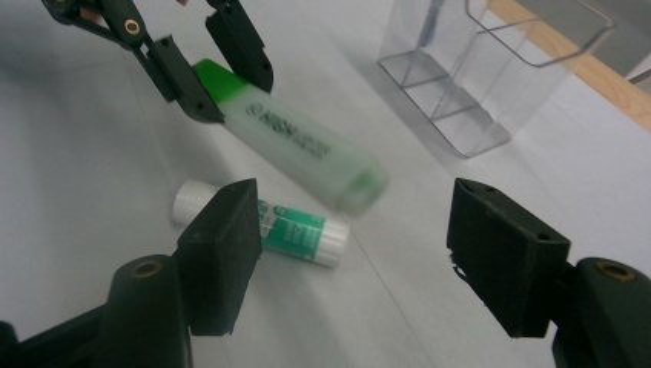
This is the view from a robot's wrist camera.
true distance the surface at (137,31) to the surface at (571,36) (centimeters)	24.4
more remote of the surface at (274,289) and the surface at (439,207)	surface at (439,207)
the surface at (571,36) camera depth (centimeters)	20.8
the surface at (175,215) depth from viewpoint (centimeters)	18.3
the surface at (137,31) range from camera (centimeters)	12.4
Euclidean the surface at (175,215)–the surface at (439,207) (centimeters)	16.6
the surface at (461,126) camera depth (centimeters)	24.5
range to the surface at (508,23) (centimeters)	22.1
